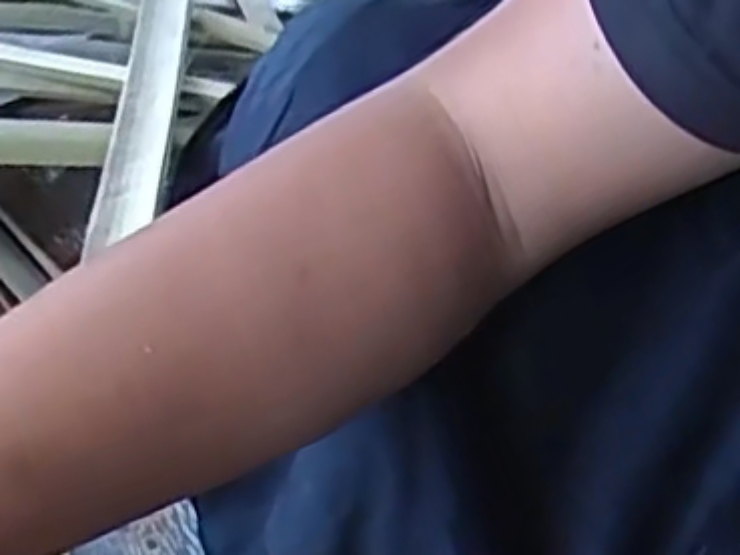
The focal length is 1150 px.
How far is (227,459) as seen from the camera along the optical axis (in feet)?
1.090

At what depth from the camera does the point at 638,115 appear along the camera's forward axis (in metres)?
0.322

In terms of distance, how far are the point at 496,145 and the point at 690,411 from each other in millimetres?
138

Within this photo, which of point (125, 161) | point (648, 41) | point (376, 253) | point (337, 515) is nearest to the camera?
point (648, 41)

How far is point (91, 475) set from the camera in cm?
29.5

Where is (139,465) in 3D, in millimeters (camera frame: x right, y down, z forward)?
(-61, 50, 308)

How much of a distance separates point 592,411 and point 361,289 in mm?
130

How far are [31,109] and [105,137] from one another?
53 mm

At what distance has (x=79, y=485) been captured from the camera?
0.960 feet

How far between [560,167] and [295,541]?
0.539 feet

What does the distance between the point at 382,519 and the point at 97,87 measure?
1.074 feet

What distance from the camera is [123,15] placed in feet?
2.286

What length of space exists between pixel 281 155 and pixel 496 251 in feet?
0.242

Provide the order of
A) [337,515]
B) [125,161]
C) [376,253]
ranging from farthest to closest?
[125,161]
[337,515]
[376,253]

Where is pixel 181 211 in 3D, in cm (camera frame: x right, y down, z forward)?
(-5.5, -1.9, 34.1)

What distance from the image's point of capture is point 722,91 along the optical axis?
300 mm

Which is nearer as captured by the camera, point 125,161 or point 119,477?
point 119,477

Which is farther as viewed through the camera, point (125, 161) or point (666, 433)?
point (125, 161)

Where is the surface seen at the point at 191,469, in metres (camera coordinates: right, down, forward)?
(-0.049, 0.053, 0.324)

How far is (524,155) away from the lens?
1.108 ft

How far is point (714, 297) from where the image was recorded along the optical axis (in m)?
0.422

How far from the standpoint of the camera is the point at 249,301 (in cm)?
31.6

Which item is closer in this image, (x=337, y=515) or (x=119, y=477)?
(x=119, y=477)
